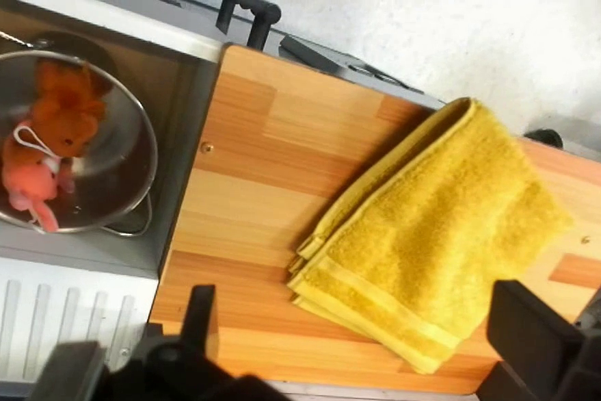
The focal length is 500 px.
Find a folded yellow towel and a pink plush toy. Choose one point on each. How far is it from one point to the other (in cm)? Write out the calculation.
Folded yellow towel: at (424, 232), depth ≈ 35.6 cm
Pink plush toy: at (30, 183), depth ≈ 33.1 cm
Difference across the image ≈ 27.0 cm
Depth difference = 35.6 − 33.1 = 2.5 cm
Straight-line distance = √(difference across the image² + depth difference²) = √(27.0² + 2.5²) = 27.1 cm
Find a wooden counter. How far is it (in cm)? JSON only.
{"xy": [253, 198], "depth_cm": 32.8}
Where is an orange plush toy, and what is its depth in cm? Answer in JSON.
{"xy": [65, 116], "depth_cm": 33.2}
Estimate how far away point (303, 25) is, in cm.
82.7
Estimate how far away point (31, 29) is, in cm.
32.4
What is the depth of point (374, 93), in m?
0.312
